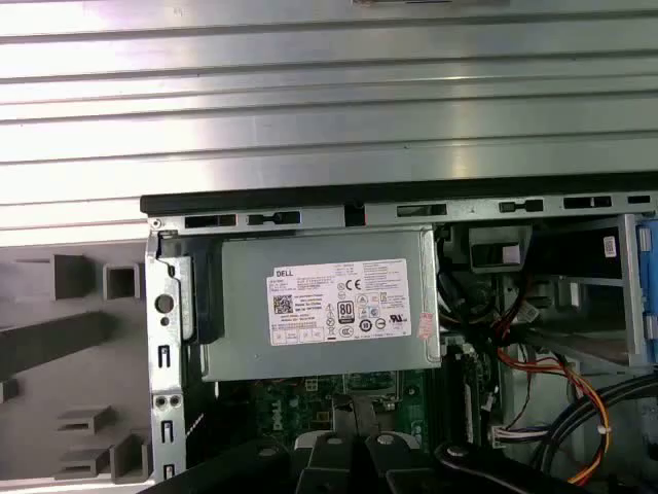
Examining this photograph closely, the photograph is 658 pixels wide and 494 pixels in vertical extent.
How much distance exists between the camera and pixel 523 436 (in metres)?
0.324

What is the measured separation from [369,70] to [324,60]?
45 millimetres

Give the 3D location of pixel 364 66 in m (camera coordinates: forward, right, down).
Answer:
(0.390, 0.036, -0.181)

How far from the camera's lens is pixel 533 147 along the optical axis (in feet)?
1.275

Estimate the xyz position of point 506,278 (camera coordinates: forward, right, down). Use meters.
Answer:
(0.365, 0.161, 0.022)

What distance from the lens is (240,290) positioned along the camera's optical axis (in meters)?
0.222

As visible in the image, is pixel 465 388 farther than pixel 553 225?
Yes

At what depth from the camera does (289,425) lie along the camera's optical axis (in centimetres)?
35.9

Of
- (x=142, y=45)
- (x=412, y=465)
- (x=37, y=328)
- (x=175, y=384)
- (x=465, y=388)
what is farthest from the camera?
(x=142, y=45)

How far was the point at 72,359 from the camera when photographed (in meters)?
0.370

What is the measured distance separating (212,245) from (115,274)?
17.1cm

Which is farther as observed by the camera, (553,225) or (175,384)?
(553,225)

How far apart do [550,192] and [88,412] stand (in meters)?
0.402

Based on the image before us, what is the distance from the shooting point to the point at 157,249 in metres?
0.209

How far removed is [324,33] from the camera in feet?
1.278

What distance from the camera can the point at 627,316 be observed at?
22.5 cm

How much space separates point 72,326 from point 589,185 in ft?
1.242

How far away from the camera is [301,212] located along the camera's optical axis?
0.705ft

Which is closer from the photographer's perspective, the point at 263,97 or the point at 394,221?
the point at 394,221

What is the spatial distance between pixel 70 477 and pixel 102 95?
13.58 inches

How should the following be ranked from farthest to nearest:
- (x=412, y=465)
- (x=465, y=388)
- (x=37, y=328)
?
(x=465, y=388), (x=37, y=328), (x=412, y=465)

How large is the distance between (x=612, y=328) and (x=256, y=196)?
1.125 feet

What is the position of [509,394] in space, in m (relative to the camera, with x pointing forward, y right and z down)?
(0.365, 0.164, 0.127)
